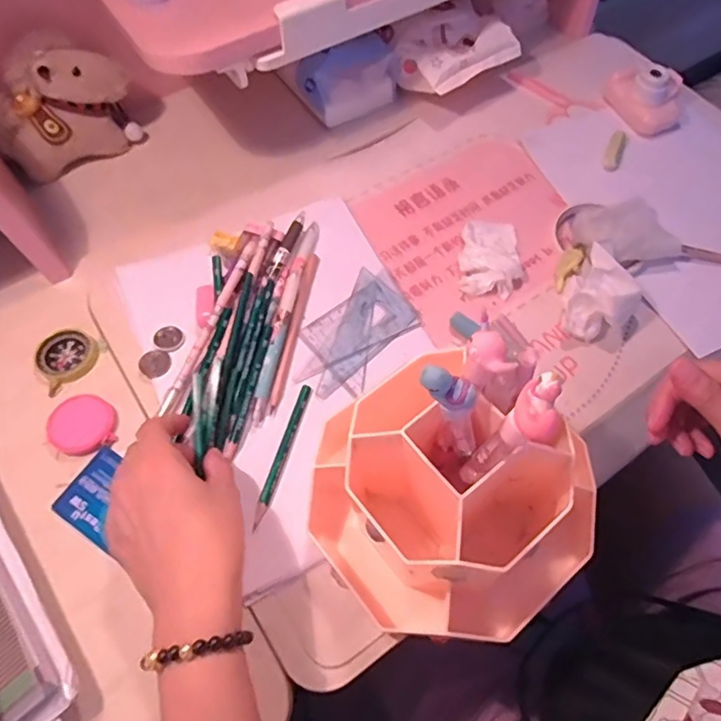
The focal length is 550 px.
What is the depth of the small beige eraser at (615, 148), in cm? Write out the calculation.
Edges: (621, 130), (607, 171)
Physical span parallel to the image plane ≈ 4.5 cm
Span in the image = √((621 − 607)² + (171 − 130)²) = 43 px
Depth = focal length × physical span ÷ span in the image = 550 × 4.5 ÷ 43 = 57.6 cm
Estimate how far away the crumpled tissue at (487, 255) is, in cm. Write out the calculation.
Edges: (503, 223), (503, 300)
Physical span parallel to the image plane ≈ 7.0 cm
Span in the image = 300 − 223 = 77 px
Depth = focal length × physical span ÷ span in the image = 550 × 7.0 ÷ 77 = 50.0 cm
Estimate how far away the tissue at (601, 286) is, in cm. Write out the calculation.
Edges: (619, 264), (571, 337)
Physical span parallel to the image plane ≈ 7.3 cm
Span in the image = √((619 − 571)² + (337 − 264)²) = 87 px
Depth = focal length × physical span ÷ span in the image = 550 × 7.3 ÷ 87 = 46.1 cm
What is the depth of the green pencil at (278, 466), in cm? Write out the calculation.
Edges: (308, 385), (253, 531)
Physical span parallel to the image plane ≈ 11.5 cm
Span in the image = √((308 − 253)² + (531 − 385)²) = 156 px
Depth = focal length × physical span ÷ span in the image = 550 × 11.5 ÷ 156 = 40.5 cm
